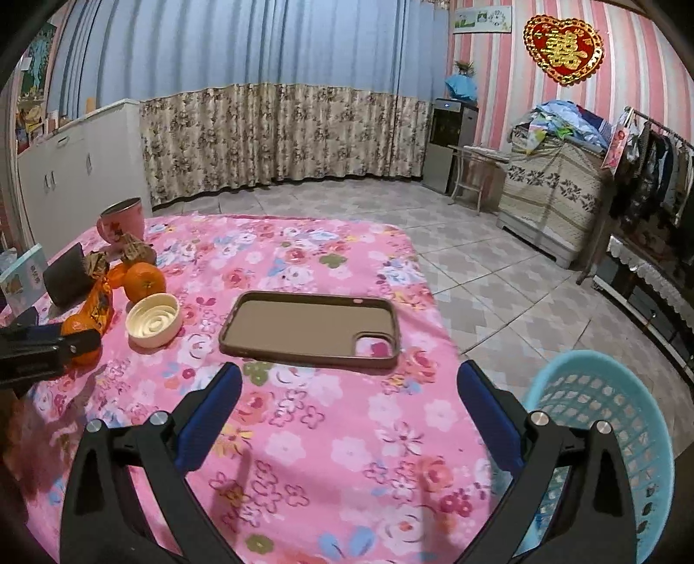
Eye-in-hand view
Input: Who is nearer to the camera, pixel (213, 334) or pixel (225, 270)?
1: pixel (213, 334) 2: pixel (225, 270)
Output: 1: pixel (213, 334)
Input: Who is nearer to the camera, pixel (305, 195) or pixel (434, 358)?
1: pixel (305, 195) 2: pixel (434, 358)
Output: 2: pixel (434, 358)
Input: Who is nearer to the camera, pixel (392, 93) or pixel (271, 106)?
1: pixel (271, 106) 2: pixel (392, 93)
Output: 1: pixel (271, 106)
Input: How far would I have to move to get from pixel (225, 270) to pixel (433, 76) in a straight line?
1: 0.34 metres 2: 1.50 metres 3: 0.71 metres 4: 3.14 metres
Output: 4: 3.14 metres
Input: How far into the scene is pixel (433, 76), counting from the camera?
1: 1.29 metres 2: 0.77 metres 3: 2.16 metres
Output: 3: 2.16 metres
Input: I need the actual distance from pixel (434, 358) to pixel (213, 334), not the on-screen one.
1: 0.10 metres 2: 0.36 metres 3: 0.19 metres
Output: 3: 0.19 metres
